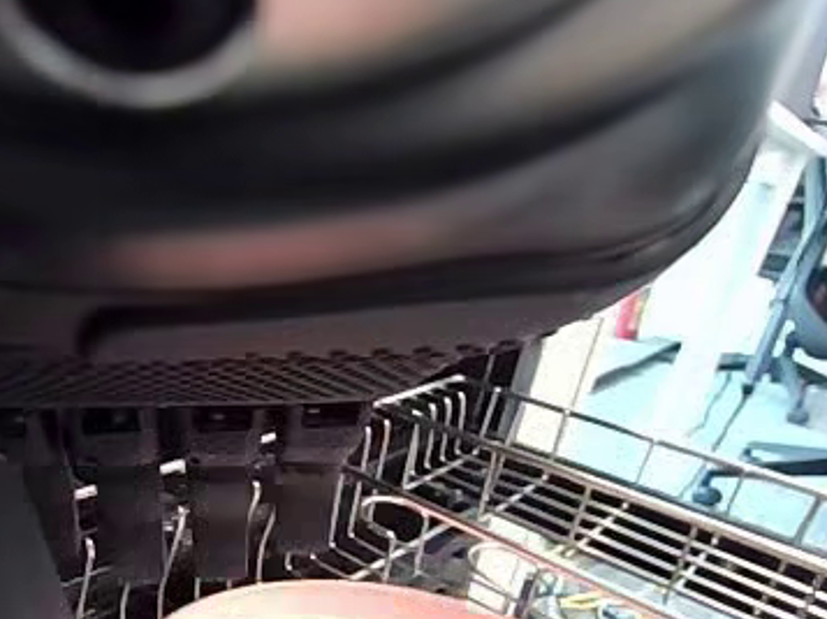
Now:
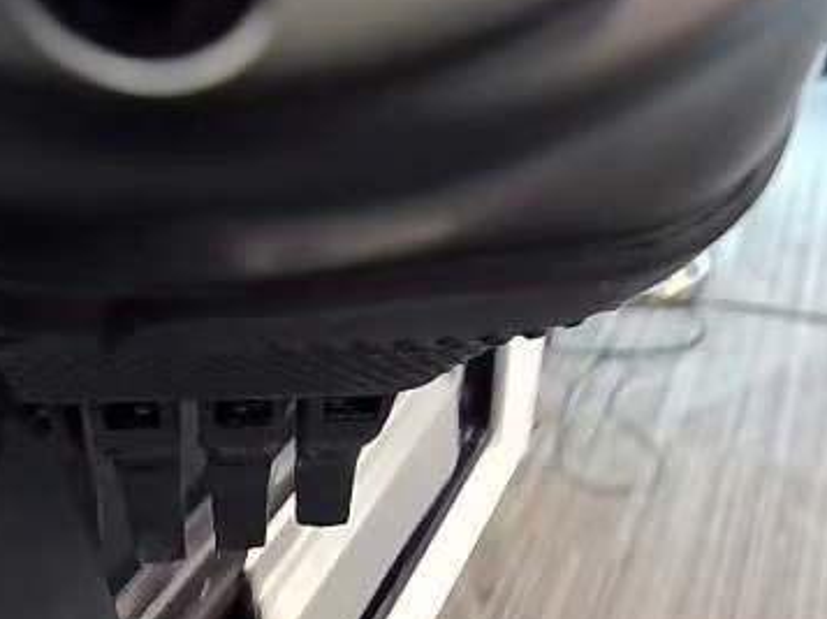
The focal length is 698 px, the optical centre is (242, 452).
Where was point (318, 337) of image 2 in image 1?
on the gripper
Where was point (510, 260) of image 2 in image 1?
on the gripper
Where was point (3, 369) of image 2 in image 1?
on the gripper
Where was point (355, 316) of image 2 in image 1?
on the gripper
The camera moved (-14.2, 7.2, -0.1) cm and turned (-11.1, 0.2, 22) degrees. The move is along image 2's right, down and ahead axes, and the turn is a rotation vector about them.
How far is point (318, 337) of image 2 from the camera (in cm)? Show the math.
In image 1: it moves with the camera, so can't triangulate
Estimated depth ≈ 7.1 cm
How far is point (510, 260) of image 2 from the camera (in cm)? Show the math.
In image 1: it moves with the camera, so can't triangulate
Estimated depth ≈ 6.2 cm
